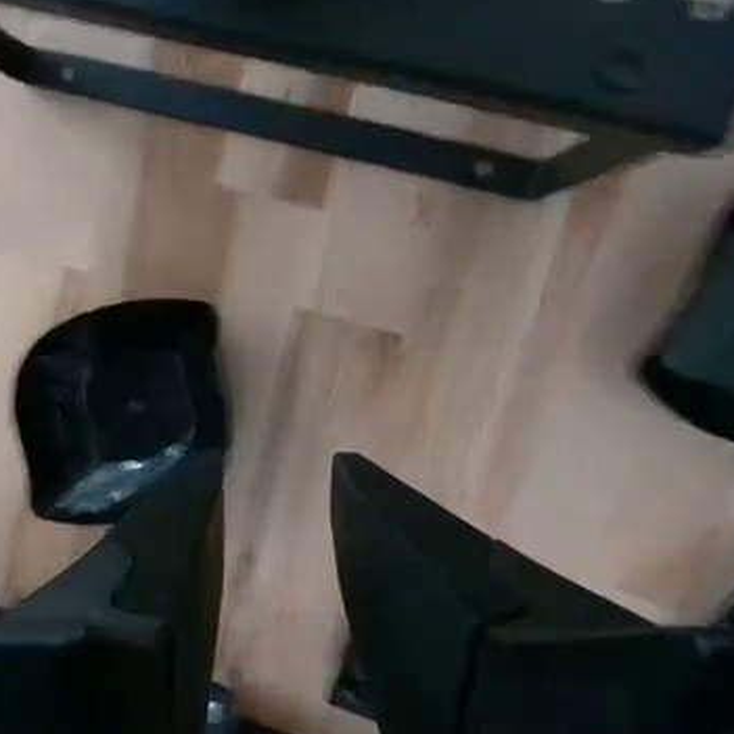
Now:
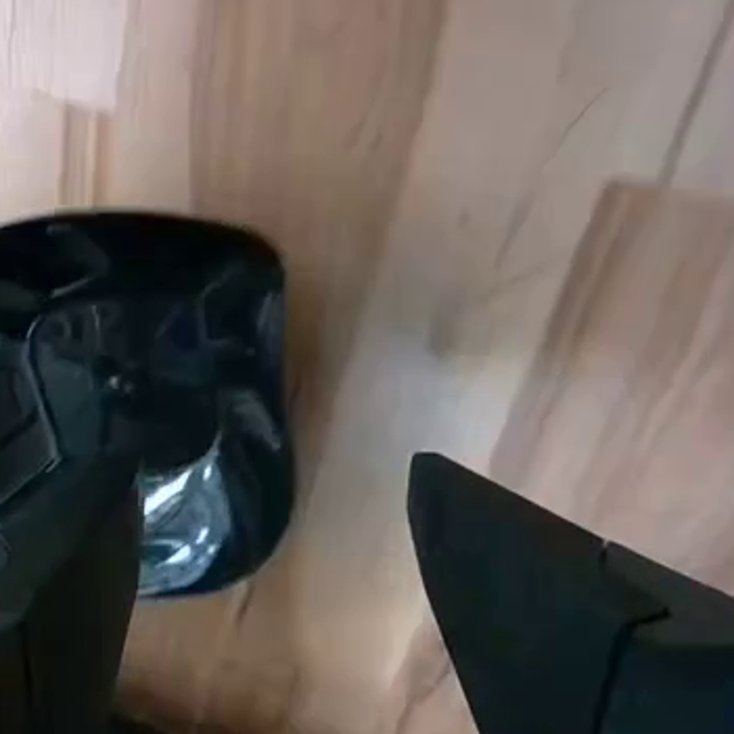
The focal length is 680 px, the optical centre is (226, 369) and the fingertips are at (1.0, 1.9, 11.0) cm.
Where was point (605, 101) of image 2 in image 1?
[292, 275]
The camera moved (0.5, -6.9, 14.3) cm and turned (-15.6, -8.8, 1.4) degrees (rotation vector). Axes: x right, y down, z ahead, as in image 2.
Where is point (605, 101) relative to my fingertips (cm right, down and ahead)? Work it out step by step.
In image 1: (292, 275)
Lens distortion: small
Corrected for the turn = (292, 275) rotated by (15.6, 8.8, -1.4) degrees = (405, 64)
Disparity in x = 405 - 605 = -200 px
Pixels from centre = 405 - 226 = 179 px
Depth = (focal length × move right - pixels from centre × move ahead) / disparity = (680 × 0.5 - 179 × 14.3) / (-200) = (340 - 2559.7) / (-200) = -2219.7 / (-200) = 11.1 cm
Right of the camera = (x - centre x) × depth / focal length = (605 - 226) × 11.1 / 680 = 6.2 cm
Down from the camera = (y - centre y) × depth / focal length = (101 - 369) × 11.1 / 680 = -4.4 cm
Offset = (right, down, depth) - fingertips = (6.2, -4.4, 11.1) - (1.0, 1.9, 11.0) = (5.2, -6.3, 0.1) cm
Between the fingers? no
